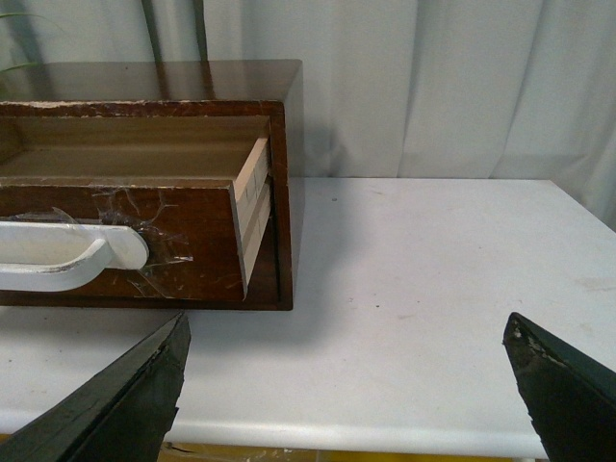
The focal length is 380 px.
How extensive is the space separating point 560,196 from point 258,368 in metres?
0.56

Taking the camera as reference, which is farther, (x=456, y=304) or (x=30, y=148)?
(x=30, y=148)

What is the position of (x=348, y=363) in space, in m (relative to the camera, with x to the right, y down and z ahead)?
(0.036, 0.114, 0.341)

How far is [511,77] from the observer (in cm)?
56.1

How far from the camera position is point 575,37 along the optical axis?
532 millimetres

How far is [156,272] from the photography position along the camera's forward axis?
0.750 feet

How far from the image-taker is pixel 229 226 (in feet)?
0.68

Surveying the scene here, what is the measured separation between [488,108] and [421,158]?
0.408 feet

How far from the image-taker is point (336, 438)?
0.28 meters

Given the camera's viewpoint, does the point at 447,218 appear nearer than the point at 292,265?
No

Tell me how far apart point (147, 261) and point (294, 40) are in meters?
0.45

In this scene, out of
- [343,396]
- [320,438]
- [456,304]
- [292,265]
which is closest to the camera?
[320,438]

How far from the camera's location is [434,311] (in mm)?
398

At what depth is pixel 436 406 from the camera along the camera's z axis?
0.30 meters

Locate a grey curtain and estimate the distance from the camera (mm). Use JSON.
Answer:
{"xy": [433, 87], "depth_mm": 575}

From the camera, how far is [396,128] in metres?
0.61

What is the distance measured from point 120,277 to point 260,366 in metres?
0.16

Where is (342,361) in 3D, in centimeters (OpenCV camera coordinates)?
(3.0, 11.3, 34.3)
